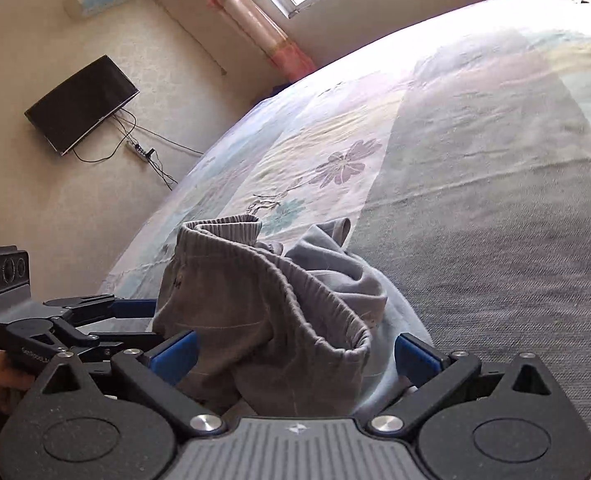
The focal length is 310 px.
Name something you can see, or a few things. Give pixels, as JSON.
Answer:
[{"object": "elastic waistband", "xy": [308, 305]}]

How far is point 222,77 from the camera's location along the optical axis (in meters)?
2.43

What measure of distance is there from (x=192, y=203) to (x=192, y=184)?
0.26 m

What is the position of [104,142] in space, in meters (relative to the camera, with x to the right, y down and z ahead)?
(-1.256, -0.666, 1.674)

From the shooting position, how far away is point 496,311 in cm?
14.2

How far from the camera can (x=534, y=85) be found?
0.24m

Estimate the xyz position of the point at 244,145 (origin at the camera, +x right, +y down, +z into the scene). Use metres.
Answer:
(-0.163, -0.301, 0.938)

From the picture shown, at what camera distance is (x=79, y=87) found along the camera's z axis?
4.770 feet

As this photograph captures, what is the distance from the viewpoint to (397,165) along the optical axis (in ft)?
1.02

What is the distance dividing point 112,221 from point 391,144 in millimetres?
1833

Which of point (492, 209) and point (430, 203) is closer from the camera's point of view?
point (492, 209)

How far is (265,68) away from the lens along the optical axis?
8.171ft

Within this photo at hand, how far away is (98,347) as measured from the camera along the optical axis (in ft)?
0.51

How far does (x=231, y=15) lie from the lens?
212.7 centimetres

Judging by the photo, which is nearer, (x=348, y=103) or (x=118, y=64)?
(x=348, y=103)

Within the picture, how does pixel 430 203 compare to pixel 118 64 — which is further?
pixel 118 64

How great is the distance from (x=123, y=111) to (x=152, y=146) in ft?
1.17

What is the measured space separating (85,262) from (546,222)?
1978mm
